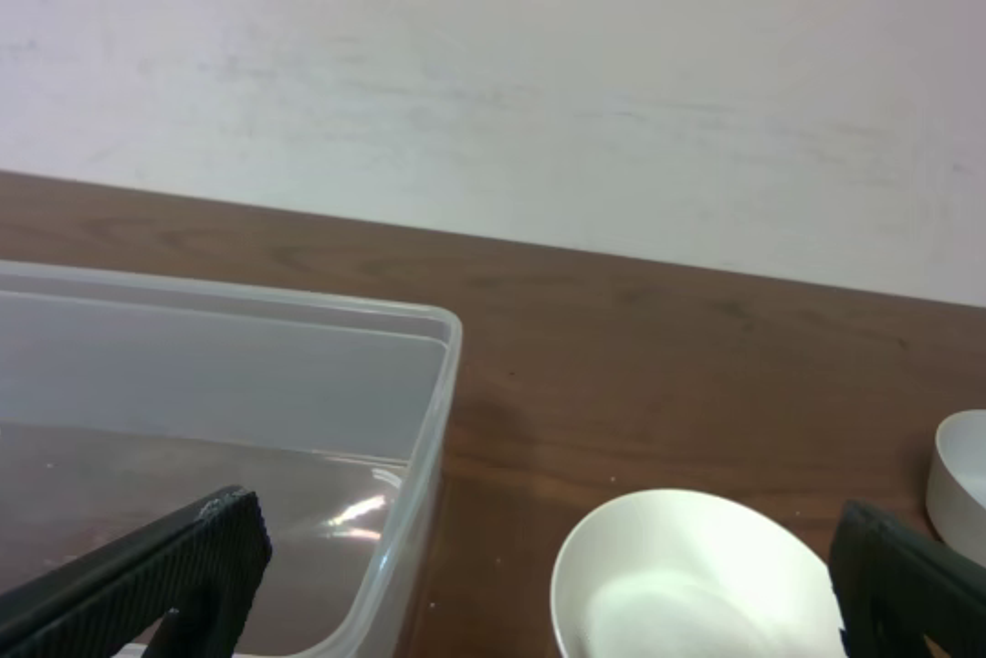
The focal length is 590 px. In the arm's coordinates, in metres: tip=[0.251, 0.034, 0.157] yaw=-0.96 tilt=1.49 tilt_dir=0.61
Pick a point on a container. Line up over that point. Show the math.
Container: pixel (156, 390)
Going straight down, the gripper lands: below the picture
Gap right in the picture ≈ -0.206 m
Gap up in the picture ≈ 0.194 m
Picture right, in the arm's axes = (cos(yaw), sin(yaw)) = (cos(-0.96), sin(-0.96)) = (0.574, -0.819)
Picture up, in the arm's axes = (-sin(yaw), cos(yaw)) = (0.819, 0.574)
Move = gap right × picture right + gap up × picture up = -0.206 × (0.574, -0.819) + 0.194 × (0.819, 0.574) = (0.041, 0.280) m
Target = tip + move = (0.251, 0.034) + (0.041, 0.280) = (0.292, 0.314) m
Distance to move = √(0.041² + 0.280²) = 0.283 m
Lined up to begin with (within 0.02 m)? 0.283 ≥ 0.02, so no
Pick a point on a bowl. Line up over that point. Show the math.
Bowl: pixel (683, 578)
Going straight down, the gripper lands: below the picture
Gap right in the picture ≈ 0.073 m
Gap up in the picture ≈ 0.122 m
Picture right, in the arm's axes = (cos(yaw), sin(yaw)) = (cos(-0.96), sin(-0.96)) = (0.574, -0.819)
Picture up, in the arm's axes = (-sin(yaw), cos(yaw)) = (0.819, 0.574)
Move = gap right × picture right + gap up × picture up = 0.073 × (0.574, -0.819) + 0.122 × (0.819, 0.574) = (0.142, 0.010) m
Target = tip + move = (0.251, 0.034) + (0.142, 0.010) = (0.393, 0.044) m
Distance to move = √(0.142² + 0.010²) = 0.142 m
Lined up to begin with (within 0.02 m)? 0.142 ≥ 0.02, so no
